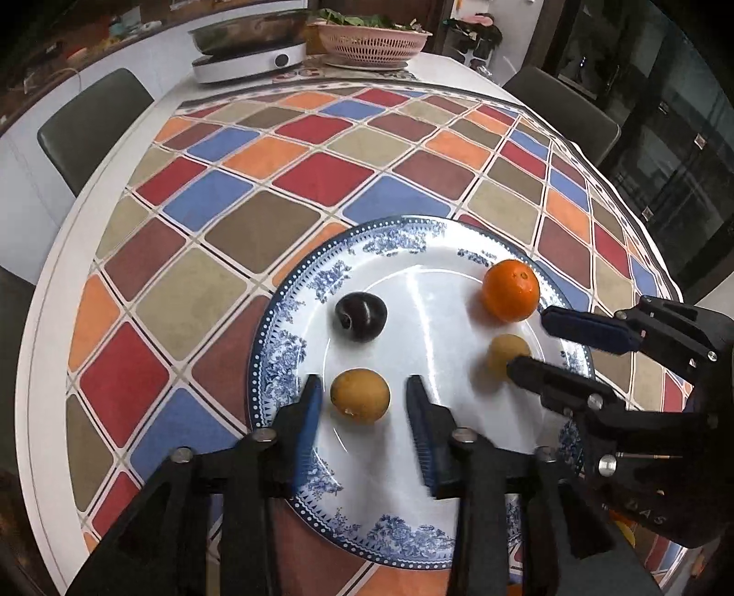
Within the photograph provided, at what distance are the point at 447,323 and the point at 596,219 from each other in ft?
0.976

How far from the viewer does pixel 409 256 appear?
180 mm

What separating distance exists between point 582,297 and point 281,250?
24.9 cm

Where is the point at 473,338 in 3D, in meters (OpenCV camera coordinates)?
(0.067, 0.016, 0.162)

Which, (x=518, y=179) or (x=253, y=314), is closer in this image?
(x=253, y=314)

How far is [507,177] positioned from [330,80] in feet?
1.154

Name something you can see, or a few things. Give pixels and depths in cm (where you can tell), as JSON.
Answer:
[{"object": "orange", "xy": [512, 289], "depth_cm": 14.8}, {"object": "round brown fruit", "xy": [360, 395], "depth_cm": 10.7}, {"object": "electric hotpot", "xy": [250, 62]}, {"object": "dark plum", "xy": [360, 316], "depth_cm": 14.2}, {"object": "blue-and-white plate", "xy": [275, 361], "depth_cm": 13.7}]

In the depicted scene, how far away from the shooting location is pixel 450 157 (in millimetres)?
261

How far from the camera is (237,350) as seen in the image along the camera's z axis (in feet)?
0.489

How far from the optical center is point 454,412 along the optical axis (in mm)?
141

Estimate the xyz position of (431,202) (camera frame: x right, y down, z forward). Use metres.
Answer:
(0.057, -0.091, 0.220)

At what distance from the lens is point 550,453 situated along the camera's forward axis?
0.061 metres

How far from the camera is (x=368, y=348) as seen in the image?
15.4 centimetres

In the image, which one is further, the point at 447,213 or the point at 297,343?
the point at 447,213

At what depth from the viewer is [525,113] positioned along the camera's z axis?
42.4 centimetres

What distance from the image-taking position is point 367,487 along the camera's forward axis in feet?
0.385

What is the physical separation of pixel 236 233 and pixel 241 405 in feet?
0.404

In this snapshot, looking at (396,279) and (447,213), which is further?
(447,213)
